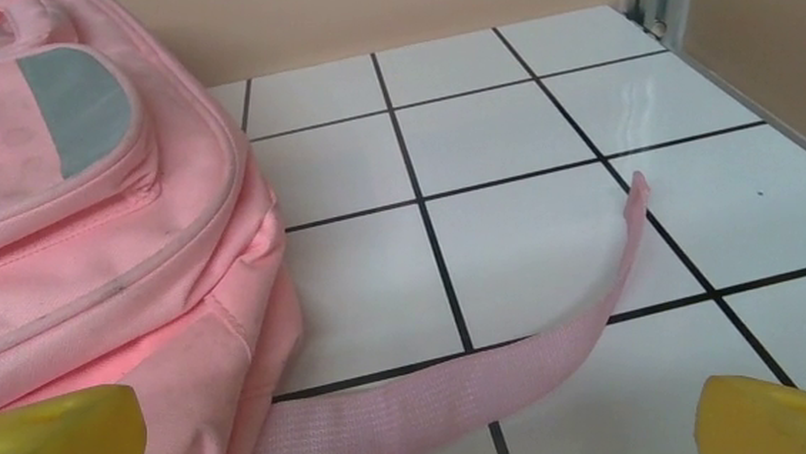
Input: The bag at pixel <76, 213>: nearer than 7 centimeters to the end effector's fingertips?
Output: Nope.
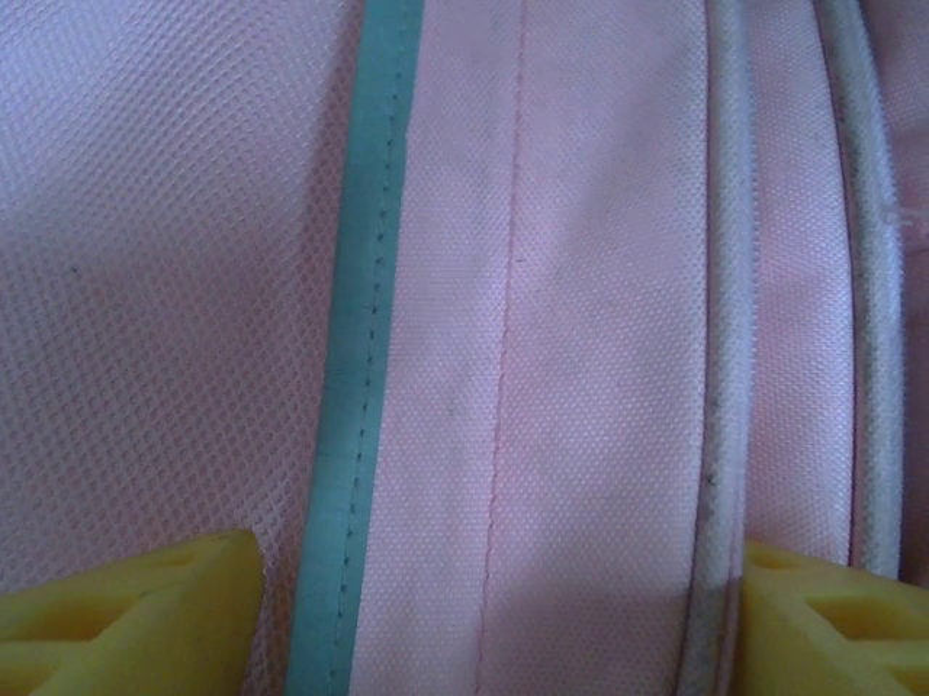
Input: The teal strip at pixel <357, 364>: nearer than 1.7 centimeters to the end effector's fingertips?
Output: Nope.
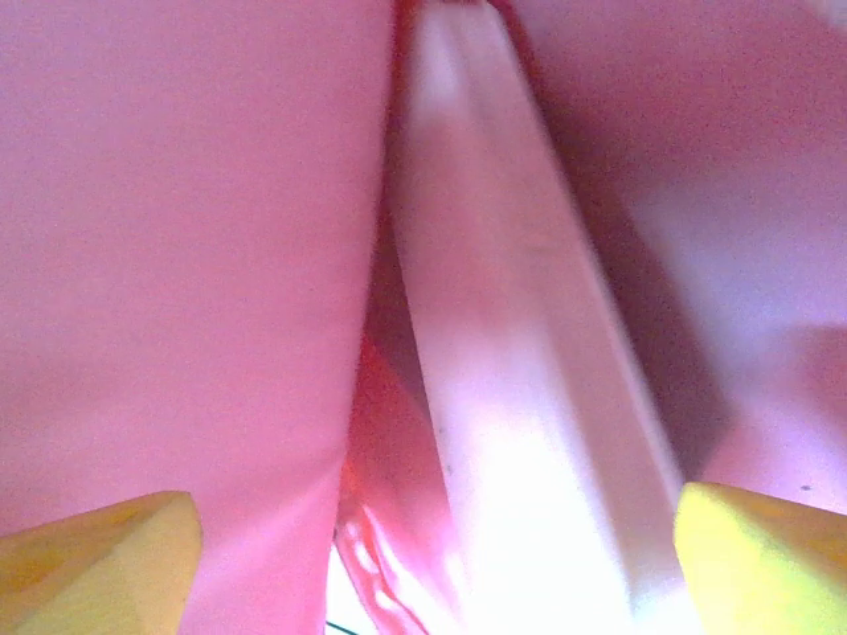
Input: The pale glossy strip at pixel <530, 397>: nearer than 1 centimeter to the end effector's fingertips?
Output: Nope.
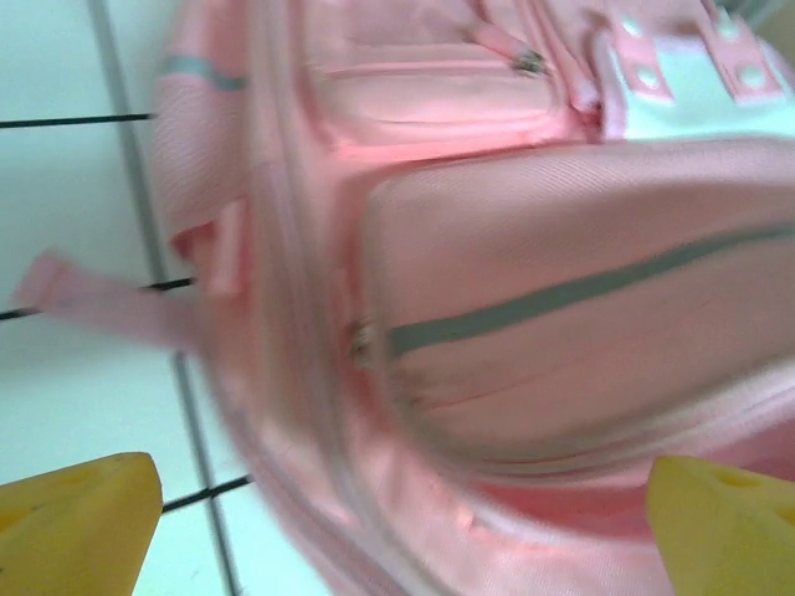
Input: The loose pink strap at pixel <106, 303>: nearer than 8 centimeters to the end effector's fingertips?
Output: Nope.
